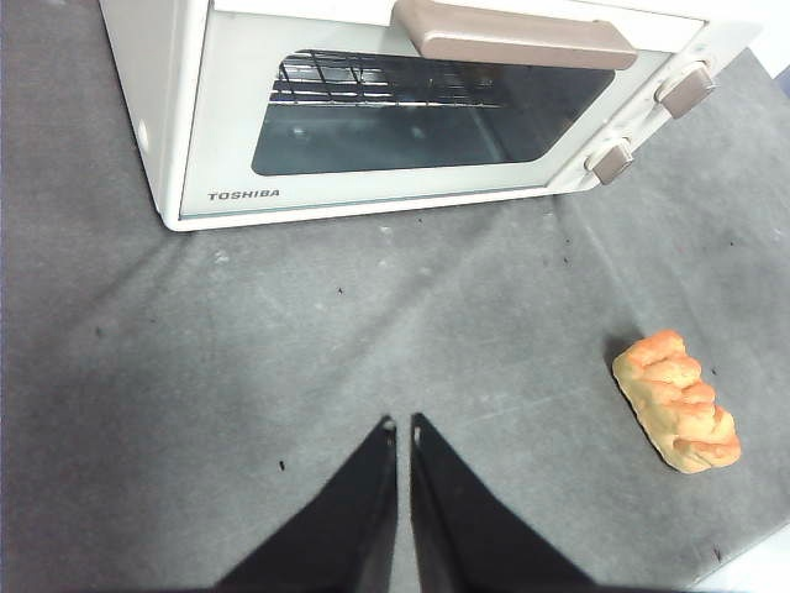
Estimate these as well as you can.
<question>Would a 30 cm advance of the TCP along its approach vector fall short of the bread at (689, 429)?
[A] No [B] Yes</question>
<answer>A</answer>
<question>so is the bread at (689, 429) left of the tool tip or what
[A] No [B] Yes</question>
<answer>A</answer>
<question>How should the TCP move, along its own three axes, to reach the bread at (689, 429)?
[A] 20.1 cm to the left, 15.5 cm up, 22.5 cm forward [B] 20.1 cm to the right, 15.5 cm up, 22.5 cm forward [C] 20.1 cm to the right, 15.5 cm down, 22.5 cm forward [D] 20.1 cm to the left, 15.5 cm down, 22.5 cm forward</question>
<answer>C</answer>
